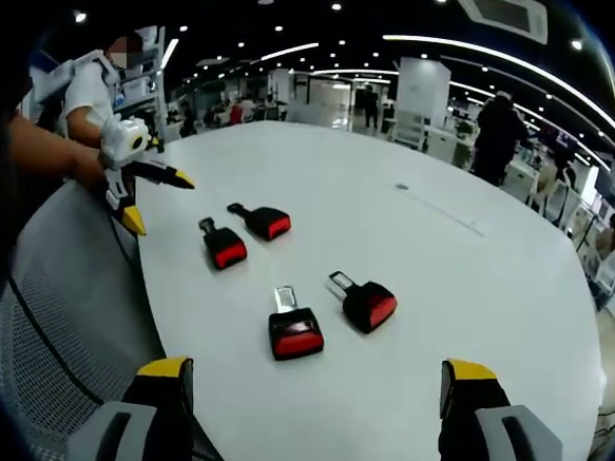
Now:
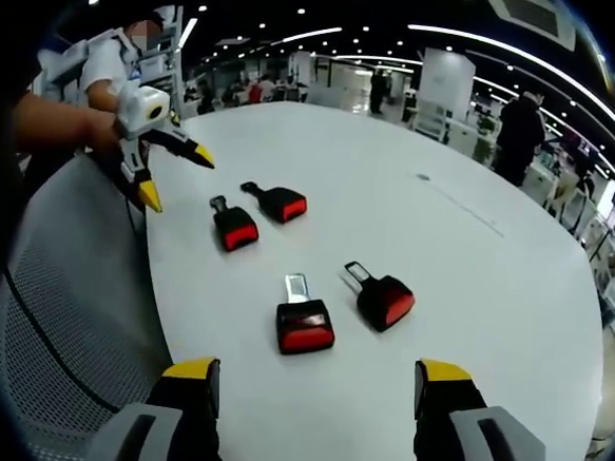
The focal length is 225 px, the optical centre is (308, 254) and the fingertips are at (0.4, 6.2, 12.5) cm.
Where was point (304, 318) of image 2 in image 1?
[294, 325]
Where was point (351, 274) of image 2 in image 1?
[336, 283]
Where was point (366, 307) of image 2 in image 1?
[351, 312]
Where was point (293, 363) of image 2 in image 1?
[287, 368]
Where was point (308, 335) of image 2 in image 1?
[299, 341]
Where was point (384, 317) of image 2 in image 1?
[369, 319]
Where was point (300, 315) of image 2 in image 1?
[290, 323]
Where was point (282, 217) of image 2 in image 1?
[268, 235]
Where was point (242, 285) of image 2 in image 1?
[234, 301]
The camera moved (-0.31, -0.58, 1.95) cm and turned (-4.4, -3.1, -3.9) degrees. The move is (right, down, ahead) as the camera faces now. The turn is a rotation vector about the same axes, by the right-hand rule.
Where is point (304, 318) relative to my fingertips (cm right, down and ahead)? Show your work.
Same point in image 1: (294, 325)
Lens distortion: small
Corrected for the turn = (294, 325) rotated by (4.4, 3.1, 3.9) degrees = (302, 306)
Disparity in y = 306 - 318 = -12 px
Pixels from centre = 306 - 254 = 52 px
Depth = (focal length * move down - pixels from centre * move ahead) / disparity = (225 * (-0.58) - 52 * 1.95) / (-12) = (-130.5 - 101.4) / (-12) = -231.9 / (-12) = 19.3 cm
Right of the camera ≈ -0.4 cm
Down from the camera ≈ 5.6 cm
Offset = (right, down, depth) - fingertips = (-0.4, 5.6, 19.3) - (0.4, 6.2, 12.5) = (-0.8, -0.6, 6.8) cm
Between the fingers? no
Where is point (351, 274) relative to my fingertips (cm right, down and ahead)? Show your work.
Same point in image 1: (336, 283)
Lens distortion: small
Corrected for the turn = (336, 283) rotated by (4.4, 3.1, 3.9) degrees = (347, 268)
Disparity in y = 268 - 274 = -6 px, too small to triangulate
Estimated depth ≈ 26.7 cm
Right of the camera ≈ 5.2 cm
Down from the camera ≈ 2.5 cm
Offset = (right, down, depth) - fingertips = (5.2, 2.5, 26.7) - (0.4, 6.2, 12.5) = (4.8, -3.7, 14.2) cm
Between the fingers? no
